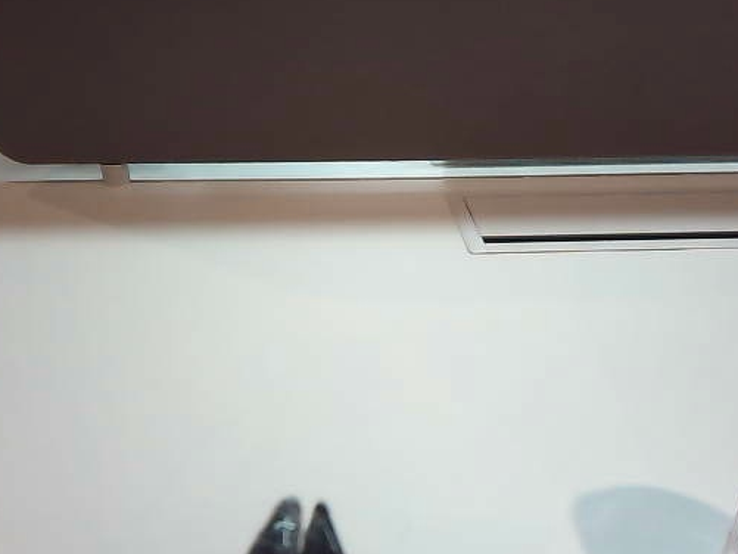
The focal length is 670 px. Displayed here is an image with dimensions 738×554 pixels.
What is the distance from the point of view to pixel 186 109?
0.575 meters

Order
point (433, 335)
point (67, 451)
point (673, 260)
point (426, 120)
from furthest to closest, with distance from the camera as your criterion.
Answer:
point (426, 120) → point (673, 260) → point (433, 335) → point (67, 451)

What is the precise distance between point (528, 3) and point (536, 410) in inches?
13.68

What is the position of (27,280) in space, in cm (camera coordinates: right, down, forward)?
(-23.6, 0.2, 46.5)

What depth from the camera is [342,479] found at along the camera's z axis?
309 millimetres

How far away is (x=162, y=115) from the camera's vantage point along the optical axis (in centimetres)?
57.6

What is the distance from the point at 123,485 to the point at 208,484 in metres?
0.038

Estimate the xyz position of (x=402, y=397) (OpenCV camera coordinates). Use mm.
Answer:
(18, 64, 360)

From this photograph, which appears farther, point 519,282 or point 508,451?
point 519,282

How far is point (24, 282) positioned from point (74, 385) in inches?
5.30

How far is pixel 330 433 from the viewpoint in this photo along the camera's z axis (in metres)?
0.336

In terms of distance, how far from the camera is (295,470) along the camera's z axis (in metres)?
0.315

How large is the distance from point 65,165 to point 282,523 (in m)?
0.485

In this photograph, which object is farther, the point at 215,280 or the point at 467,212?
the point at 467,212

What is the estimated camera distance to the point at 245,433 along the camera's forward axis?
33.5 centimetres

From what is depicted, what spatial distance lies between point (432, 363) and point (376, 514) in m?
0.113

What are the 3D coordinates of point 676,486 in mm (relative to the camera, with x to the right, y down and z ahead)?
(140, 95, 308)

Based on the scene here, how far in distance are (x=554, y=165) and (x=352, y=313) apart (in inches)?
12.31

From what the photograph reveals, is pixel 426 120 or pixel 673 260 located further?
pixel 426 120

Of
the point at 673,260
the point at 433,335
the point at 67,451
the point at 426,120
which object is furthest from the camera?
the point at 426,120

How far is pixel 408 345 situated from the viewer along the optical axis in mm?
401

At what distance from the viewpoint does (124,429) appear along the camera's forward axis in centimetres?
33.8

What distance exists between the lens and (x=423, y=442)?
33.1 centimetres
